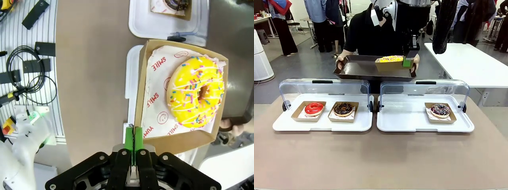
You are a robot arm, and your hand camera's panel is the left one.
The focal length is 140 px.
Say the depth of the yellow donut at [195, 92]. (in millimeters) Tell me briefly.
From the viewpoint of this photo, the yellow donut at [195, 92] is 152 mm away.
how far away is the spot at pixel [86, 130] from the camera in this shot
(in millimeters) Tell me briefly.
The spot at pixel [86, 130] is at a depth of 545 mm.
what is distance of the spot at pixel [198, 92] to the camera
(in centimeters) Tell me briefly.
From where the picture was taken, the spot at pixel [198, 92] is about 16.7 cm away.
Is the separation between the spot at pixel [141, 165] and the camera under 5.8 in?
Yes
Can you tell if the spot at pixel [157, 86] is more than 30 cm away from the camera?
No
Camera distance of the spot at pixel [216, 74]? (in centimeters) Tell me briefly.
The camera is separated from the spot at pixel [216, 74] by 15.7 cm.
